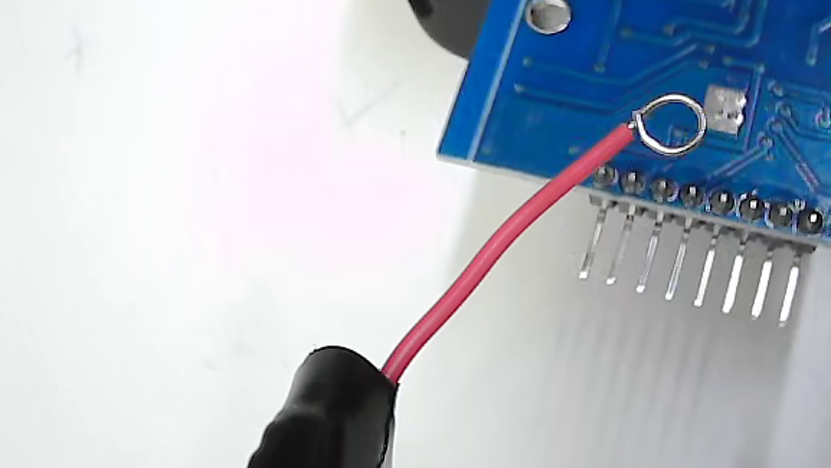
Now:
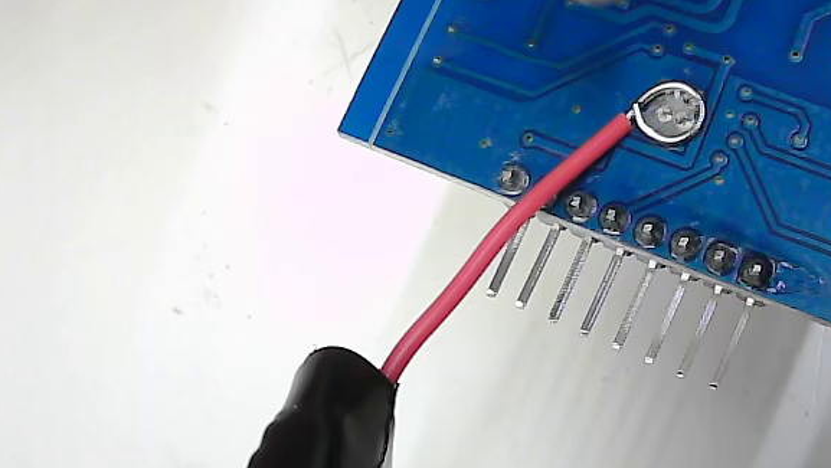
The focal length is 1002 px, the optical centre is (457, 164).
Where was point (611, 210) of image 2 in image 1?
[692, 189]
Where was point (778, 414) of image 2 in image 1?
[788, 383]
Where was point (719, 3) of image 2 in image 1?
[745, 24]
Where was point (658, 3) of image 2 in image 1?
[697, 28]
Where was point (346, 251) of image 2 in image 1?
[374, 295]
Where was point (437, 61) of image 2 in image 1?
[518, 88]
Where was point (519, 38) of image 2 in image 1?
[587, 63]
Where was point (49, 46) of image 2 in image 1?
[37, 133]
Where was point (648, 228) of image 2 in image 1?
[724, 198]
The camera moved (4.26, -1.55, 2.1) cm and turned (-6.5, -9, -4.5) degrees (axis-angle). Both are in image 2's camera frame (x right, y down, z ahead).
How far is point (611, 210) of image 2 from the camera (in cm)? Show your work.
Match in image 1: (692, 189)
Lens distortion: small
With the camera's turn undone = (692, 189) rotated by (6.5, 9, 4.5) degrees = (868, 99)
Parallax in x = 868 - 611 = 257 px
Pixels from centre = 868 - 457 = 411 px
Depth = (focal length * move right - pixels from centre * move ahead) / parallax = (1002 * 4.26 - 411 * 2.1) / 257 = (4268.52 - 863.1) / 257 = 3405.42 / 257 = 13.3 cm
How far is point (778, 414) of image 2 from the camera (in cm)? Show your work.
Match in image 1: (788, 383)
Lens distortion: too large to triangulate
Estimated depth ≈ 18.4 cm
